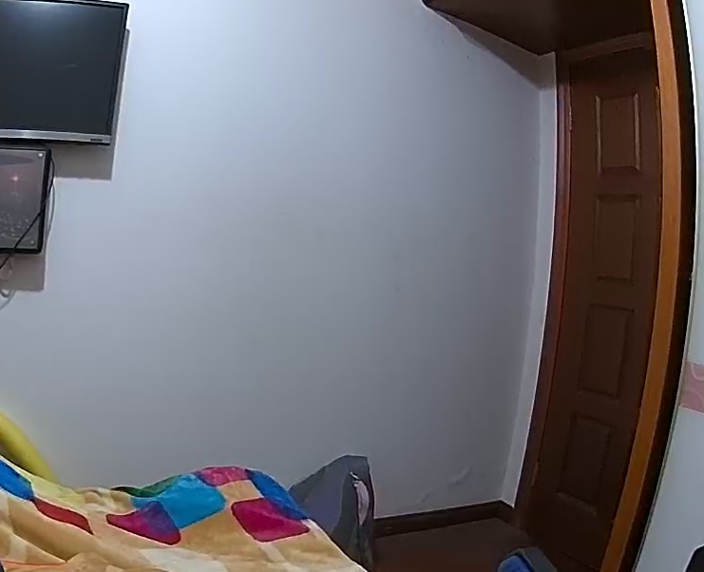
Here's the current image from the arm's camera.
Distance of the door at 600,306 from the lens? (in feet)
7.0
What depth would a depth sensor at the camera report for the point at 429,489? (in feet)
7.4
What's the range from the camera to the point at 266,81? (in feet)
5.9
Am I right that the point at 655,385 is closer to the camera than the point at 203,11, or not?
Yes
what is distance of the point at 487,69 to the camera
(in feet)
7.5
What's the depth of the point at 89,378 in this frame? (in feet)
5.1
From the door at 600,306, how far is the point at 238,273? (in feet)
4.5
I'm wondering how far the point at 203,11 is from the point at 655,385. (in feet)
5.4
